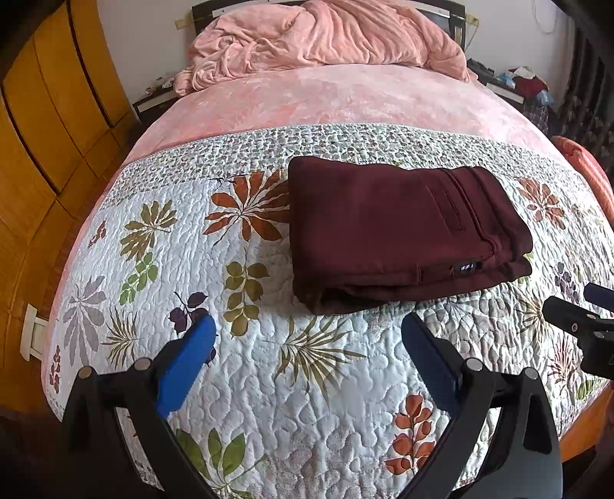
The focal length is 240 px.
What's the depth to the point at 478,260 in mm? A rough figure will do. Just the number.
202
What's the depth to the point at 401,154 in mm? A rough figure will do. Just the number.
403
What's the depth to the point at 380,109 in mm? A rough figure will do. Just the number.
537
